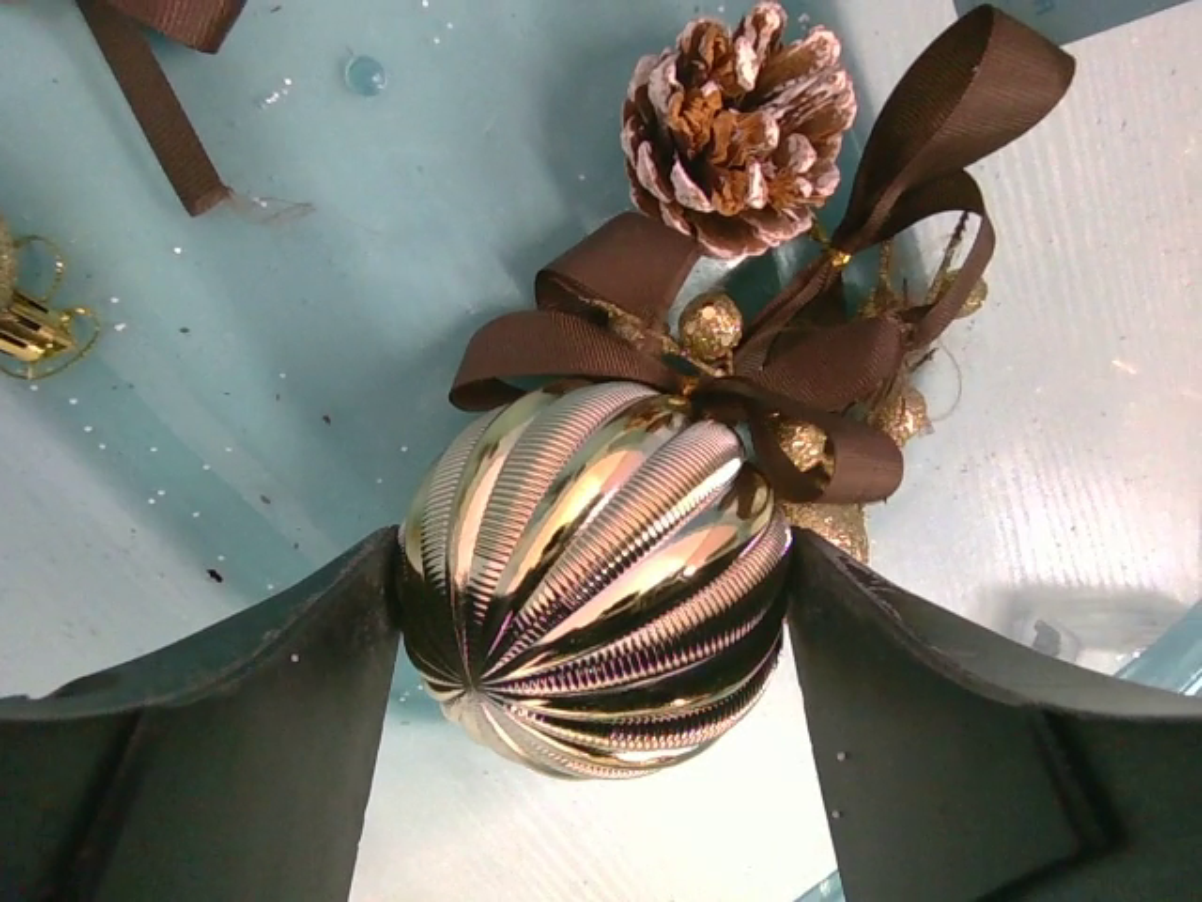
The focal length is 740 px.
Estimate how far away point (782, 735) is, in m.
0.236
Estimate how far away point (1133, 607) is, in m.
0.259
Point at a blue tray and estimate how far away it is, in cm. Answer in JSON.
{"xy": [284, 376], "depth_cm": 15.7}
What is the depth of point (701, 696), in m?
0.117
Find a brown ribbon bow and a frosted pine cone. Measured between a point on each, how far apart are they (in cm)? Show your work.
Brown ribbon bow: at (827, 359), depth ≈ 16.0 cm
Frosted pine cone: at (737, 123), depth ≈ 13.4 cm
Difference in the image plane ≈ 4.7 cm
Depth difference = 16.0 - 13.4 = 2.6 cm
Straight-line distance = sqrt(difference in the image plane^2 + depth difference^2) = sqrt(4.7^2 + 2.6^2) = 5.4 cm
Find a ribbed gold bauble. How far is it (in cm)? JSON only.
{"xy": [592, 622], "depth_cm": 11.0}
